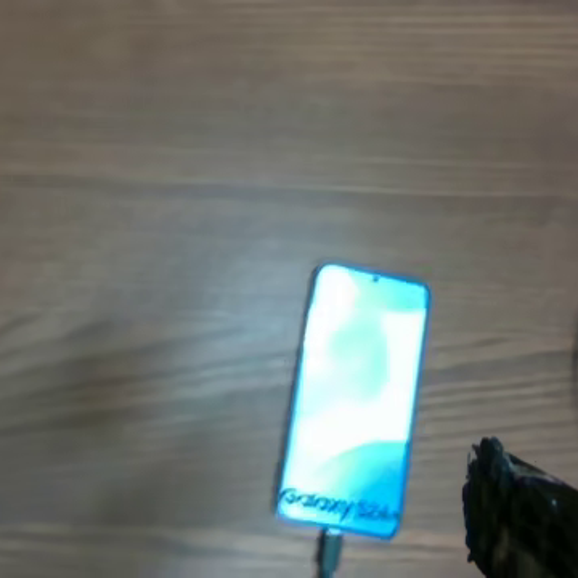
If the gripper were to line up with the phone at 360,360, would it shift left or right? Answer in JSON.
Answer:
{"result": "right"}
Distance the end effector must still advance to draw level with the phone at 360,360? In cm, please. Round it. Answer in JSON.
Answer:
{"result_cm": 20}
